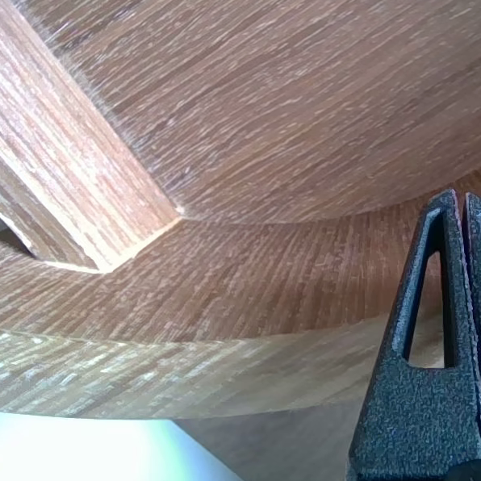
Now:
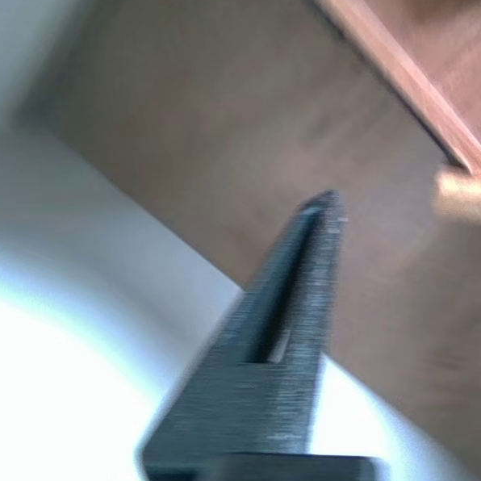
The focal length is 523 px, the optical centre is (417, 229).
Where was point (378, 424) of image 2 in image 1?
[148, 447]
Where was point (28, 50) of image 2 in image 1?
out of view
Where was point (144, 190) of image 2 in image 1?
out of view
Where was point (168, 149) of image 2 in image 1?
out of view
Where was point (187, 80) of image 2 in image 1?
out of view
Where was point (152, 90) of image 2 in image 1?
out of view
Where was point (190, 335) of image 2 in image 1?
out of view
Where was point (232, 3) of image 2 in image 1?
out of view
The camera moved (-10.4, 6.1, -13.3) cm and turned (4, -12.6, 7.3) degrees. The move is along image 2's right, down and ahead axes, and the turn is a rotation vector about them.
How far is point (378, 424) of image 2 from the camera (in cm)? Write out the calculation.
In image 1: (148, 447)
Lens distortion: small
Corrected for the turn = (148, 447) rotated by (-4, 12.6, -7.3) degrees = (304, 496)
Disparity in x = 304 - 378 = -74 px
Pixels from centre = 304 - 417 = -113 px
Depth = (focal length * move right - pixels from centre * move ahead) / disparity = (523 * (-10.4) - (-113) * (-13.3)) / (-74) = (-5439.2 - 1502.9) / (-74) = -6942.1 / (-74) = 93.8 cm
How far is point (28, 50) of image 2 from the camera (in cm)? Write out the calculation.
In image 1: out of view, so can't triangulate
Depth by eye ≈ 72.7 cm
